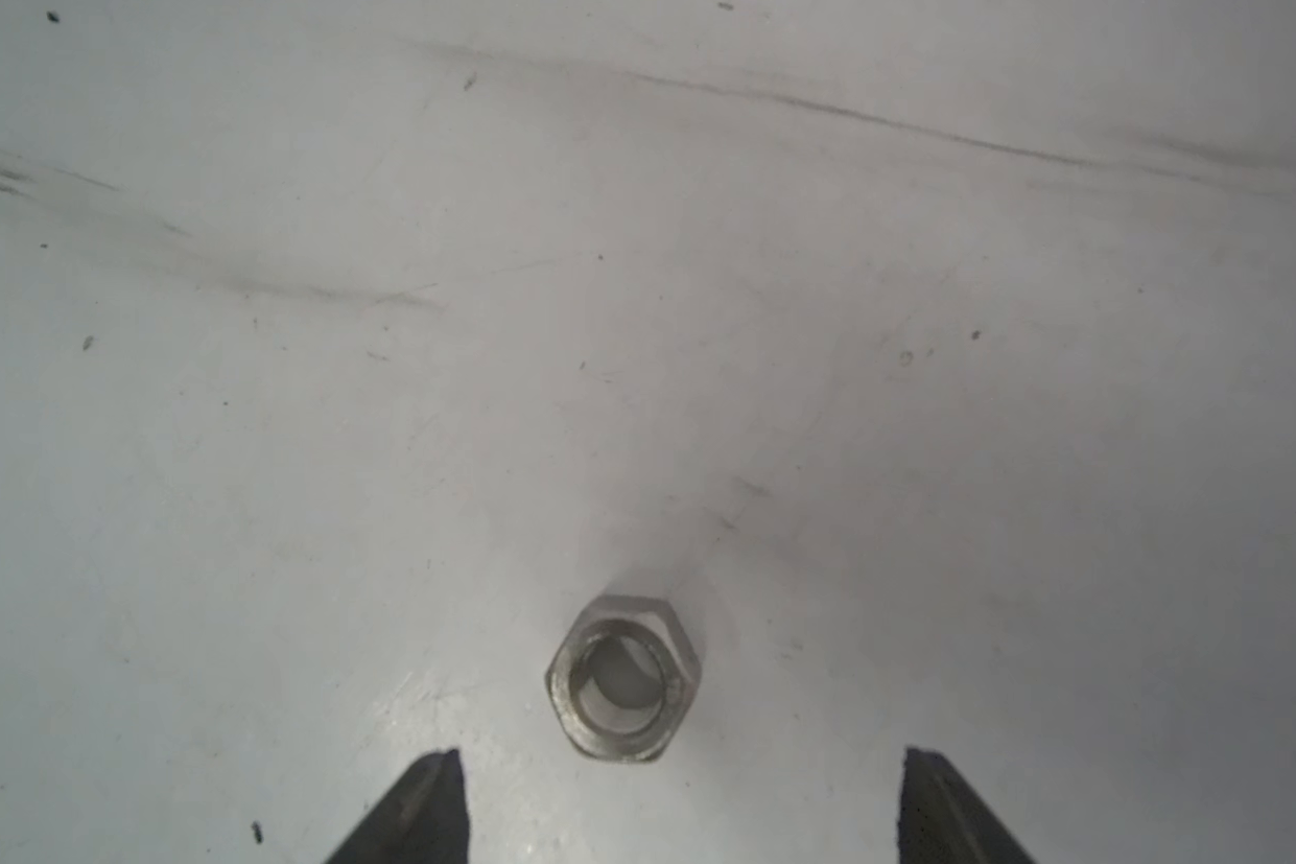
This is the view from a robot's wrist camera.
Prompt: Width of the nut at pixel (627, 663) please. Reply in plain English.
Response: It measures about 1.0 inches.

